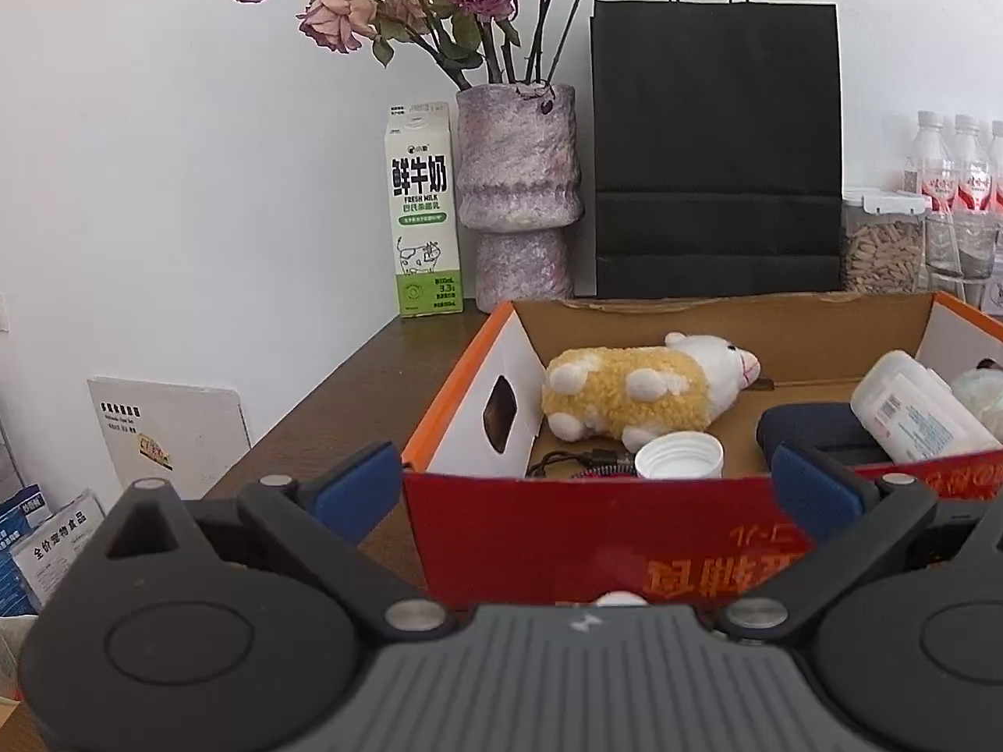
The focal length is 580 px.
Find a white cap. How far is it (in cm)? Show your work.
Pixel: (681, 456)
Opposite edges: (635, 455), (724, 455)
Span in pixels = 724 - 635 = 89 px
Real span: about 4.2 cm
Distance from the camera = focal length * real span / span in pixels = 580 * 4.2 / 89 = 27.4 cm
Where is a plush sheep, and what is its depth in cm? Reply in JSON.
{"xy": [640, 392], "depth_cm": 31.1}
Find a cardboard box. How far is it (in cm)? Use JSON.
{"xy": [593, 529], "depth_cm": 19.3}
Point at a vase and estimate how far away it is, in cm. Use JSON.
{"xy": [515, 201], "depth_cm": 56.9}
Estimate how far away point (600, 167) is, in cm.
56.7
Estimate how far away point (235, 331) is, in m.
0.765
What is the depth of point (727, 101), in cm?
54.6
